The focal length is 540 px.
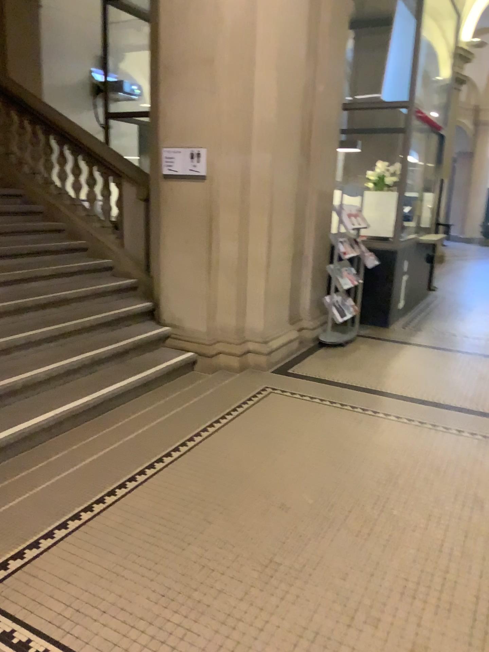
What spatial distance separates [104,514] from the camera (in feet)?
8.17

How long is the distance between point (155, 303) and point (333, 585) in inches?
125

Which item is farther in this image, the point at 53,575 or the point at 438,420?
the point at 438,420

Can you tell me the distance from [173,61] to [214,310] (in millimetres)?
2022

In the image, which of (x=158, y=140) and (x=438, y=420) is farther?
(x=158, y=140)

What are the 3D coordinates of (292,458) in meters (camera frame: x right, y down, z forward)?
(0.29, 0.82, 3.13)

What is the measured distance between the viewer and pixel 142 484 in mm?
2766

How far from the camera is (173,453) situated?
122 inches

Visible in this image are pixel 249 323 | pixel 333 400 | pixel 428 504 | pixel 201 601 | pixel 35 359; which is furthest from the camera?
pixel 249 323

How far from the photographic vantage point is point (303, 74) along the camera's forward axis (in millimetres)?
4543

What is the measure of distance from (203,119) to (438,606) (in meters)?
3.65

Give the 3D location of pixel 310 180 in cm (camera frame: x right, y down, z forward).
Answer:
(61, -125, 486)

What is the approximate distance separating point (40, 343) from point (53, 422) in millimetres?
779

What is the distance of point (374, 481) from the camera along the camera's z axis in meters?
2.92

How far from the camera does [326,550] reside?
233 cm

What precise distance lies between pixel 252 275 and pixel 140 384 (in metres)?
1.34

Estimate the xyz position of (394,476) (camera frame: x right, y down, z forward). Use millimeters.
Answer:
(842, 876, 2979)

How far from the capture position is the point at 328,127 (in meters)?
4.82

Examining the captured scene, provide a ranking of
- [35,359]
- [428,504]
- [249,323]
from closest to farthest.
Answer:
[428,504] → [35,359] → [249,323]

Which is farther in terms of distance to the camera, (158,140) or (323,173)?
(323,173)

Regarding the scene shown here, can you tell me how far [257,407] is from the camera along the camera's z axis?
3.86 m

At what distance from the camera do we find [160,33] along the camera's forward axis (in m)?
4.18

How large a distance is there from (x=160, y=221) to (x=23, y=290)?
1.24 meters
